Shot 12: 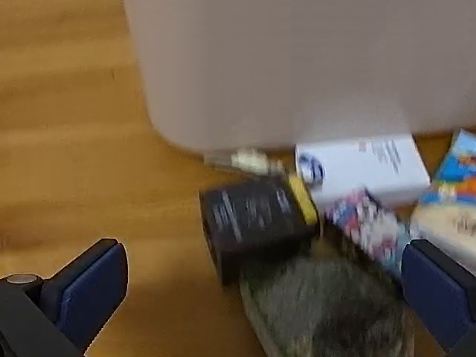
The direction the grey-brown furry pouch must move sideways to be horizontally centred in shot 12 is left.
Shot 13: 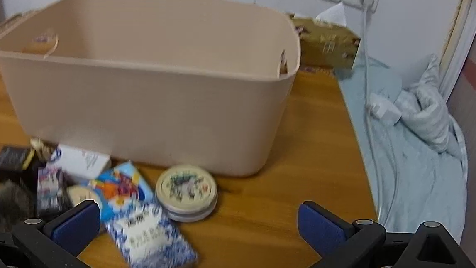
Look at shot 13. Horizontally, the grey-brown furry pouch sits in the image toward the left.
